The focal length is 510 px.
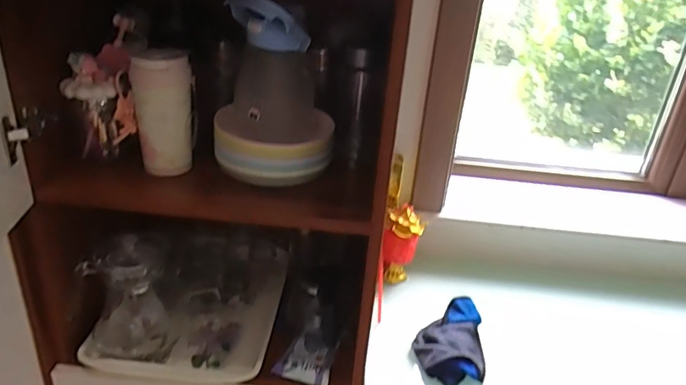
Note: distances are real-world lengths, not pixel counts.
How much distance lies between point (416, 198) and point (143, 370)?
617 mm

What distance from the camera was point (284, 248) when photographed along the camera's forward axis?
106.1 cm

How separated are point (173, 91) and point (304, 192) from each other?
25.5 centimetres

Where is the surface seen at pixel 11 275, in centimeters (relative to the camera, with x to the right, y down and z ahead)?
(-46.6, 11.6, 71.2)

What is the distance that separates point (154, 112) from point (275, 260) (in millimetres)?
448

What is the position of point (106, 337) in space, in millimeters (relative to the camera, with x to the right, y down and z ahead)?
(-402, 246, 862)

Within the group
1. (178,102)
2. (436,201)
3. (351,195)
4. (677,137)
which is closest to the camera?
(178,102)

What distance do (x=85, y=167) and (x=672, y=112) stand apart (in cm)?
128.3

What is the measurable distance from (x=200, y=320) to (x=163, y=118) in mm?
399

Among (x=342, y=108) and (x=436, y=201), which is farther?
(x=436, y=201)

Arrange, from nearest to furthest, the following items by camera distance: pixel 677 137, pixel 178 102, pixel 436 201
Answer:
1. pixel 178 102
2. pixel 436 201
3. pixel 677 137

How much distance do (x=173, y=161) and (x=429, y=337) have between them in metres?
0.535

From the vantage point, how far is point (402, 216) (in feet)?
3.287

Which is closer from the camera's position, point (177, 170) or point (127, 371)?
point (177, 170)

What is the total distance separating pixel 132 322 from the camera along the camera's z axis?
0.881m

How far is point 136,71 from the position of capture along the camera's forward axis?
68.9 centimetres

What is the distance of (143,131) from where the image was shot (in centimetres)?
72.0

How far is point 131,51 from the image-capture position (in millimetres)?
765

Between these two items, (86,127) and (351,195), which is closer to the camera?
(86,127)

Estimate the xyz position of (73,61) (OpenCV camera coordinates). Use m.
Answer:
(-0.373, -0.182, 0.701)

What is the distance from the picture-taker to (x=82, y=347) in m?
0.848

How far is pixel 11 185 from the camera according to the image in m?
0.632

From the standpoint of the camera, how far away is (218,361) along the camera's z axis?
33.93 inches
